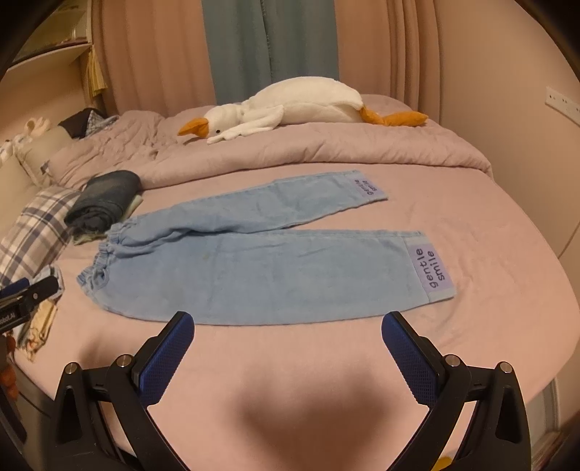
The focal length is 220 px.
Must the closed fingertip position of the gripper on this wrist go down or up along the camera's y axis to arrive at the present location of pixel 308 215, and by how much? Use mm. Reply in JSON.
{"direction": "up", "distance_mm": 99}

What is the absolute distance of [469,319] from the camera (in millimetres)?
232

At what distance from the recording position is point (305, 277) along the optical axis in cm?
32.3

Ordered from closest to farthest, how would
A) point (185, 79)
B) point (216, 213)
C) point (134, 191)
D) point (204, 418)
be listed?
point (204, 418) < point (216, 213) < point (134, 191) < point (185, 79)

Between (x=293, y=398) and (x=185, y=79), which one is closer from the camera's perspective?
(x=293, y=398)

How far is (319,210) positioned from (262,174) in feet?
0.757

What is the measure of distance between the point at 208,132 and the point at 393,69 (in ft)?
3.823

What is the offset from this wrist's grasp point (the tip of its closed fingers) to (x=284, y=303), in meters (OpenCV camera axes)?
(-0.008, 0.037, 0.167)

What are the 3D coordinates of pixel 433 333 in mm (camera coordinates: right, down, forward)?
(186, 110, 233)

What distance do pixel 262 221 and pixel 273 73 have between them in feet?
3.708

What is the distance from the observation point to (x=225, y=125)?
74.5 centimetres

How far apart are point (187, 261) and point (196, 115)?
0.958 meters

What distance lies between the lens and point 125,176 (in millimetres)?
518

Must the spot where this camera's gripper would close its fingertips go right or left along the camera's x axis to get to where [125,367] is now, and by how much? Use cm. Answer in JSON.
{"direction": "left", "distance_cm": 6.1}

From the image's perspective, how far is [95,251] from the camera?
433 millimetres

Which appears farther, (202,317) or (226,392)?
(202,317)

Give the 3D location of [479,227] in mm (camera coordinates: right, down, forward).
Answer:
(403, -46, 350)

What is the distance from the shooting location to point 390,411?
179 mm

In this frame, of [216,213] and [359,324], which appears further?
[216,213]

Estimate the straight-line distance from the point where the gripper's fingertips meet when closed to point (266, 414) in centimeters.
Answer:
16.0

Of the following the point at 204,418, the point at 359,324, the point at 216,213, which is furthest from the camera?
the point at 216,213

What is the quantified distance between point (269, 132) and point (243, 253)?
0.442 m

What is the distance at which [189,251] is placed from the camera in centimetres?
38.3

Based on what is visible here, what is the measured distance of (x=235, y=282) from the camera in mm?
328

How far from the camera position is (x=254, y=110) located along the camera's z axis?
0.709 metres

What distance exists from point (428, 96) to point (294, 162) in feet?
4.045

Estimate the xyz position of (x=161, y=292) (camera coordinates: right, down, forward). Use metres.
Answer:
(-0.211, 0.073, 0.324)
